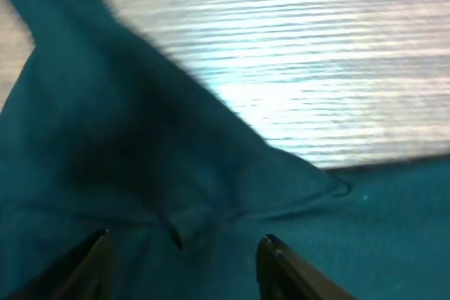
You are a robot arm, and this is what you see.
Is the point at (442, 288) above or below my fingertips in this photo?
below
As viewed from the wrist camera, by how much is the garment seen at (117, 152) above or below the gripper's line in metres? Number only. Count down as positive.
-0.003
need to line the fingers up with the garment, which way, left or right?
left
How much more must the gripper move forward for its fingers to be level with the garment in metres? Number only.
0.061
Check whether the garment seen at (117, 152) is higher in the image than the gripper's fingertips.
yes
